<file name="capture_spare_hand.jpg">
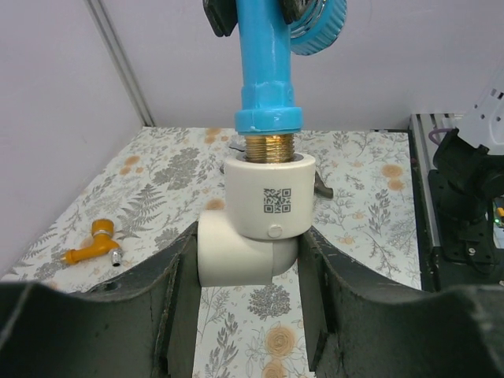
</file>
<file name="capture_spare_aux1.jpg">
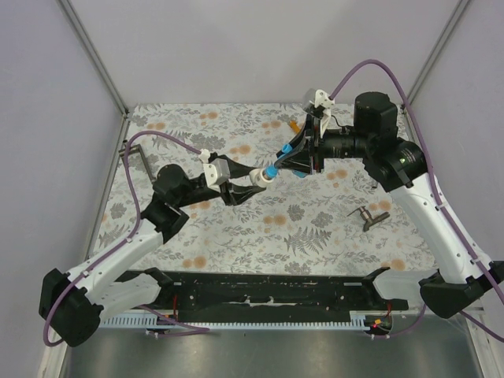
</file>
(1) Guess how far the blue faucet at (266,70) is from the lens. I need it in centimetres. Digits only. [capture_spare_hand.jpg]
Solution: 11.2
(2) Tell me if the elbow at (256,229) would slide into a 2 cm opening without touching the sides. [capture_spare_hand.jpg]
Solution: nope
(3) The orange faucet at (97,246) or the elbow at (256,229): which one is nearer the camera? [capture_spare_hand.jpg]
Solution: elbow
